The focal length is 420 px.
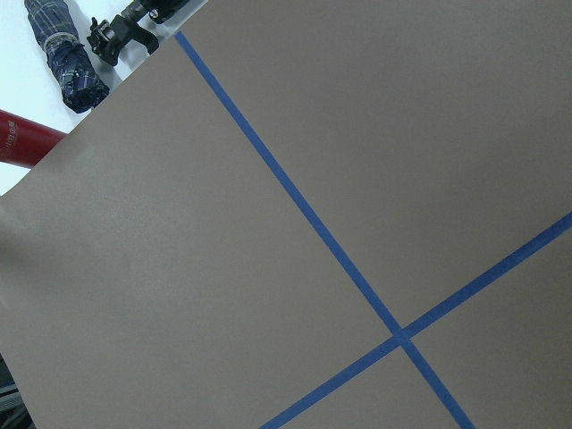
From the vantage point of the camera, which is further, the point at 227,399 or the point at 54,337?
the point at 54,337

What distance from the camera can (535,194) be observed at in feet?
1.151

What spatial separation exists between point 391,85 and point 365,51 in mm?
44

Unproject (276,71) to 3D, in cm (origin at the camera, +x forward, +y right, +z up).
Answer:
(43.0, -1.0, 15.1)

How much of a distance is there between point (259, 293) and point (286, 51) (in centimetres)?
24.9

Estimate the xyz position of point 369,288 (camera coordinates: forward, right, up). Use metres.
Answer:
(0.382, 0.076, -0.066)

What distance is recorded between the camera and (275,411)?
39.7 cm

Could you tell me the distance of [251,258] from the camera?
418 millimetres

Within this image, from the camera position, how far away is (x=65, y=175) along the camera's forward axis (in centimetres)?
49.6

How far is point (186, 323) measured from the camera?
433 millimetres

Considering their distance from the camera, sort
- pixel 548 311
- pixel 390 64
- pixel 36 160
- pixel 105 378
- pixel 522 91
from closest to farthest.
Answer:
pixel 548 311 < pixel 522 91 < pixel 390 64 < pixel 105 378 < pixel 36 160

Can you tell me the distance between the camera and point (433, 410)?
35.7 cm

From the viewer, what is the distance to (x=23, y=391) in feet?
1.589

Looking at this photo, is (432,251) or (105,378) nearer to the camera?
(432,251)

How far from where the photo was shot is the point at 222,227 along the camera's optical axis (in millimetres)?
431

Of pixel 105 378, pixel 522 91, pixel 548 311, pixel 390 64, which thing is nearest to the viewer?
pixel 548 311

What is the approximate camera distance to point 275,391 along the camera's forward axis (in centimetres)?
39.8

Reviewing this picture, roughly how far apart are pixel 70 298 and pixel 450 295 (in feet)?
1.342

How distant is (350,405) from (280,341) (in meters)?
0.085

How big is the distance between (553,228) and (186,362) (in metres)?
0.364

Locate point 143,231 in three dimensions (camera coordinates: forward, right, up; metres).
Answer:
(0.458, -0.157, -0.017)

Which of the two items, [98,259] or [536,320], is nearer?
[536,320]

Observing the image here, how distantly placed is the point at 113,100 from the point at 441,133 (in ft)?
1.197
